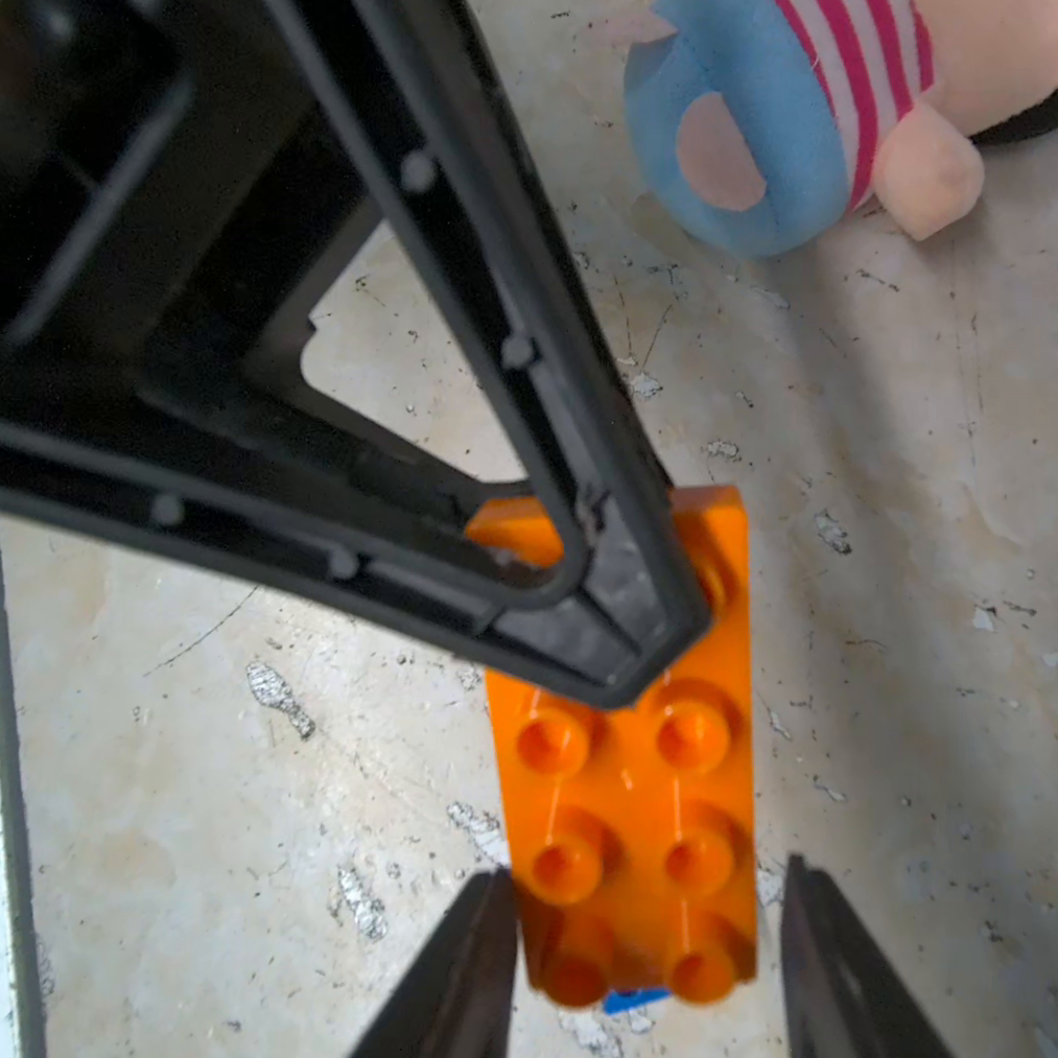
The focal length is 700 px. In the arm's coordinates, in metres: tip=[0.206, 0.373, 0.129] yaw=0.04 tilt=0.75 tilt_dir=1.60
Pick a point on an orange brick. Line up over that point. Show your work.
Orange brick: at (632, 801)
Where the gripper would land: (625, 914)
Gap right in the image ≈ 0.001 m
Gap up in the image ≈ 0.015 m
Image right, in the arm's axes = (cos(yaw), sin(yaw)) = (cos(0.04), sin(0.04)) = (0.999, 0.040)
Image up, in the arm's axes = (-sin(yaw), cos(yaw)) = (-0.040, 0.999)
Move = gap right × image right + gap up × image up = 0.001 × (0.999, 0.040) + 0.015 × (-0.040, 0.999) = (0.000, 0.015) m
New position = tip + move = (0.206, 0.373) + (0.000, 0.015) = (0.206, 0.388) m
Distance to move = √(0.000² + 0.015²) = 0.015 m
Lined up to begin with (within 0.02 m)? 0.015 < 0.02, so yes
